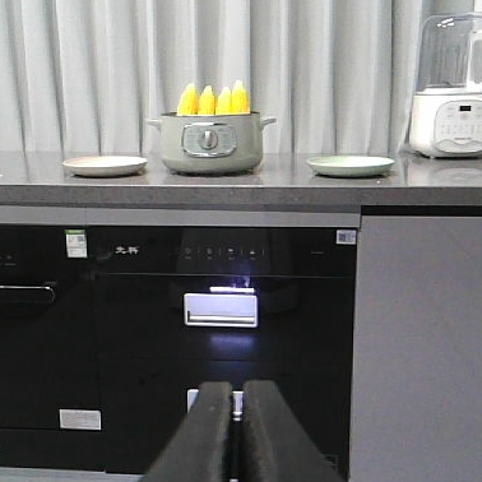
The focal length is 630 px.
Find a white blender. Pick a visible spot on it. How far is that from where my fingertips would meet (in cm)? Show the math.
Where the fingertips would meet: pixel (241, 429), depth ≈ 12.0 cm
White blender: pixel (453, 88), depth ≈ 167.6 cm
Ahead = object depth - fingertip depth = 167.6 - 12.0 = 155.6 cm
Right of the fingertips ≈ 55.6 cm
Down from the fingertips ≈ -51.2 cm
Distance = √(ahead² + right² + down²) = √(155.6² + 55.6² + (-51.2)²) = 173.0 cm
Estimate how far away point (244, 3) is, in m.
1.80
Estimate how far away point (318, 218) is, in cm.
133.6
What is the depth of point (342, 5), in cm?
179.4
